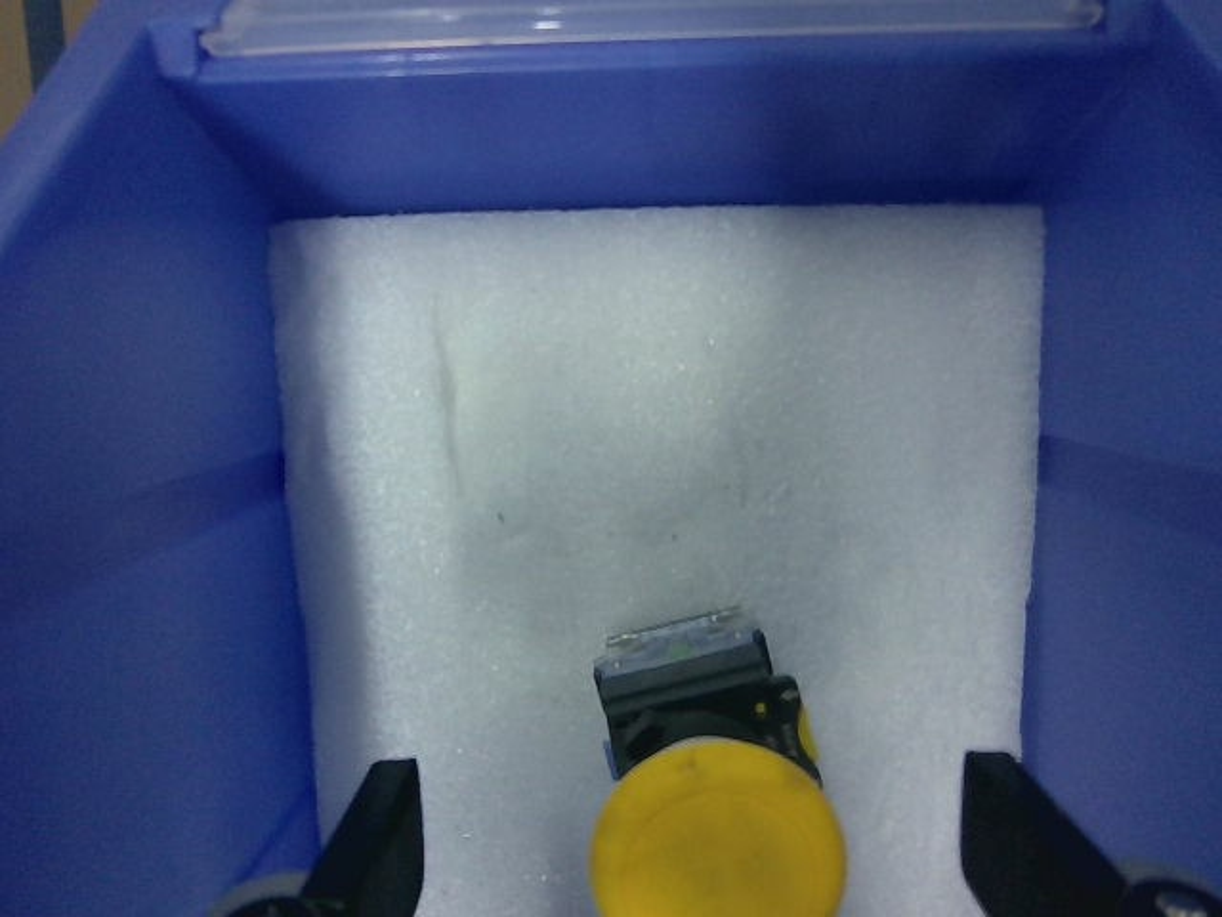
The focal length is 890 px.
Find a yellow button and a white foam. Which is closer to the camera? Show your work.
Yellow button: at (715, 830), depth ≈ 12.8 cm
White foam: at (569, 428), depth ≈ 20.0 cm
Depths: 12.8 < 20.0
Closer: yellow button
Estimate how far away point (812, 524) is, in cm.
20.1
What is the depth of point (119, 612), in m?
0.14
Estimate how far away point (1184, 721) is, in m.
0.15
